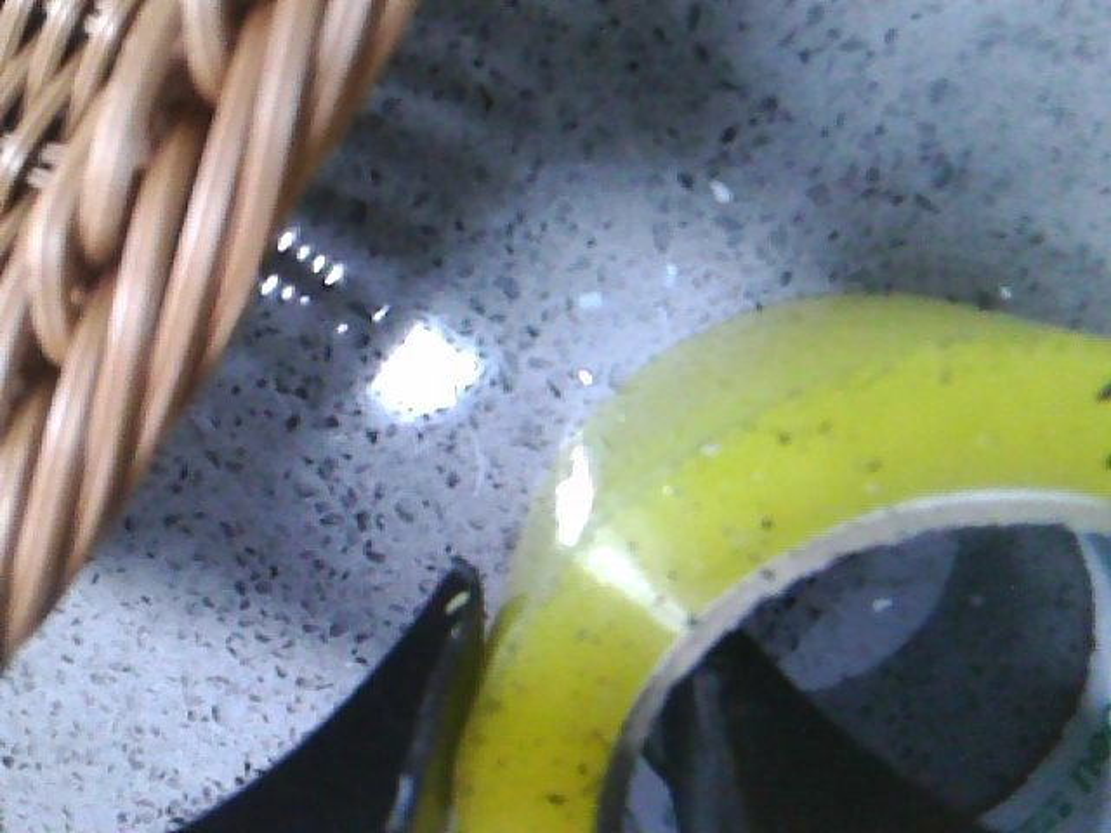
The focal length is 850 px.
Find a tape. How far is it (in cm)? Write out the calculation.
Pixel: (811, 432)
Edges: (482, 686), (1078, 334)
Span in the image = sqrt((1078 - 482)^2 + (686 - 334)^2) = 692 px
Actual span ≈ 6.6 cm
Distance from the camera = focal length * actual span / span in the image = 850 * 6.6 / 692 = 8.1 cm
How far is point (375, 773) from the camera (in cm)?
7.0
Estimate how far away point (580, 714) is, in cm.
8.3
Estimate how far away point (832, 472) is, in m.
0.077
